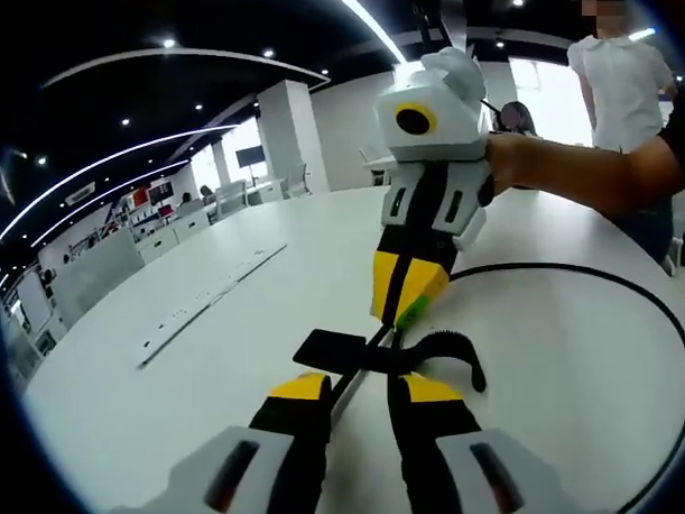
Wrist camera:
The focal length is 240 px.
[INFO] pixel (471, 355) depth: 113 mm
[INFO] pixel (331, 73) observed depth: 3784 mm
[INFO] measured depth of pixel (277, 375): 144 mm
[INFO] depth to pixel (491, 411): 84 mm
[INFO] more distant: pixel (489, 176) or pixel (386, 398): Pixel (489, 176)
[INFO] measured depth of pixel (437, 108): 119 mm
